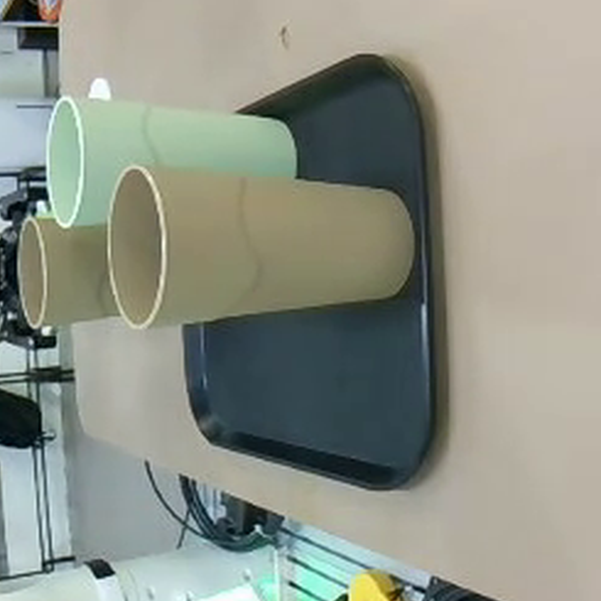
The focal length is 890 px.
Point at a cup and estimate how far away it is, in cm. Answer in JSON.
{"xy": [96, 141], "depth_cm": 52.2}
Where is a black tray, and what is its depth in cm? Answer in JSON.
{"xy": [325, 388], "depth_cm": 60.2}
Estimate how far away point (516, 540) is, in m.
0.445
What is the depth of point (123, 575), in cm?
100.6
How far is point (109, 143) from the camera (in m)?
0.527
